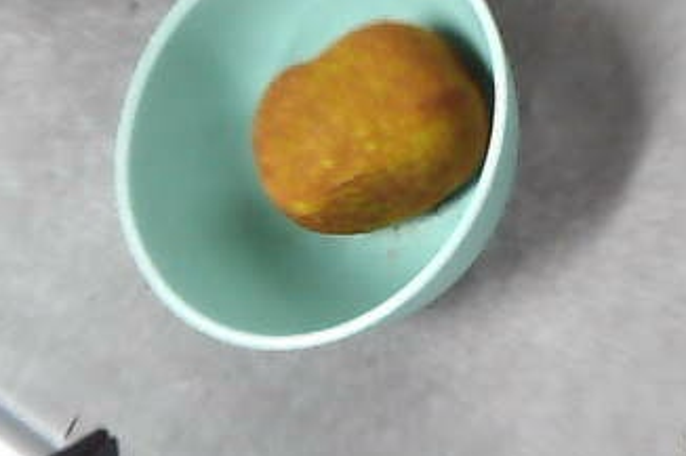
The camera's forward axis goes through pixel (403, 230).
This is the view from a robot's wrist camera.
**xyz of the tan fruit relative to the camera, in metres, axes x forward, y left, z up.**
(0.255, 0.009, 0.027)

